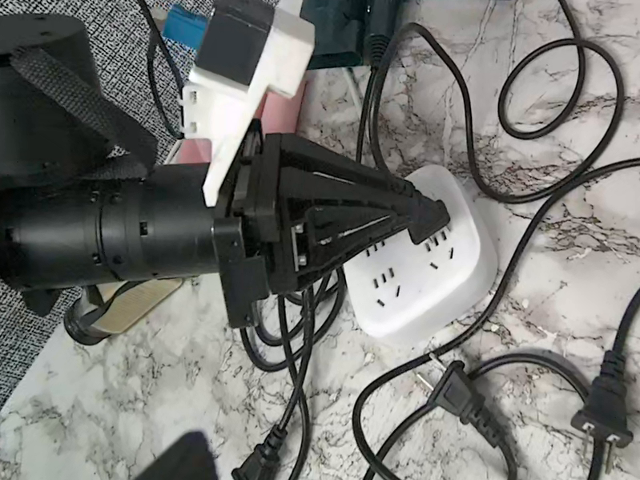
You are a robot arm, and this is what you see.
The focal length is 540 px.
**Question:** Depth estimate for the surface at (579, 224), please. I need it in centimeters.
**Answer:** 31.5 cm

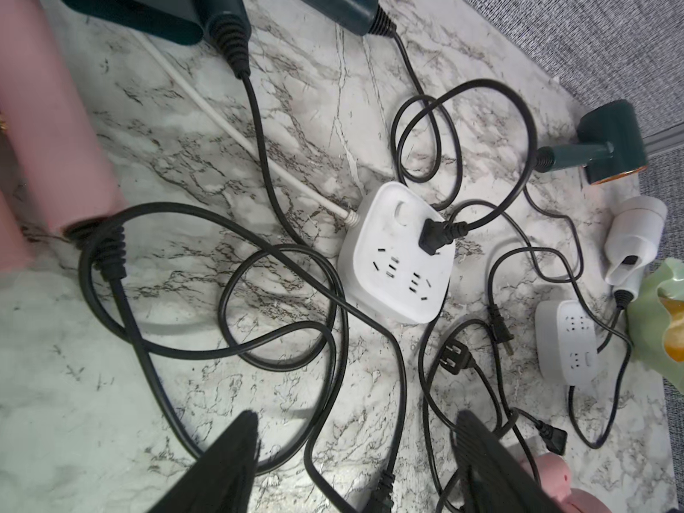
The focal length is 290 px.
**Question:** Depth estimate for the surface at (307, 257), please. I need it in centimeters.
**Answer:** 22.3 cm

